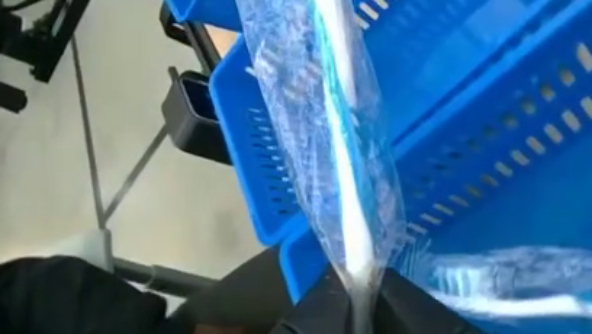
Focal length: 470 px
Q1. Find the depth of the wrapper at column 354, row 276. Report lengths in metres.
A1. 0.09

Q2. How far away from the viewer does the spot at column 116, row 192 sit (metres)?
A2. 2.53

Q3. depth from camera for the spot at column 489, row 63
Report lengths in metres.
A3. 0.15

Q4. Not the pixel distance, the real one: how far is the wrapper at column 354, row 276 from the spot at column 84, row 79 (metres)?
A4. 3.57

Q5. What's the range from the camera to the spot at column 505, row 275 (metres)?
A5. 0.18

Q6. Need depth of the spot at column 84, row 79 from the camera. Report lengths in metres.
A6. 3.29

